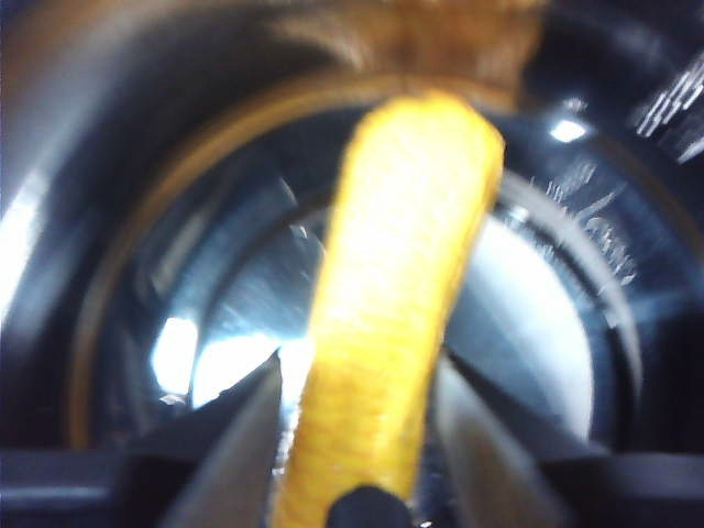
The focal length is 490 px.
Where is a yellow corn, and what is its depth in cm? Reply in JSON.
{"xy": [403, 275], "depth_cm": 11.6}
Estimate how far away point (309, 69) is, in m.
0.145
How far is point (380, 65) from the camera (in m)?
0.144
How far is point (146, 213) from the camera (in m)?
0.154
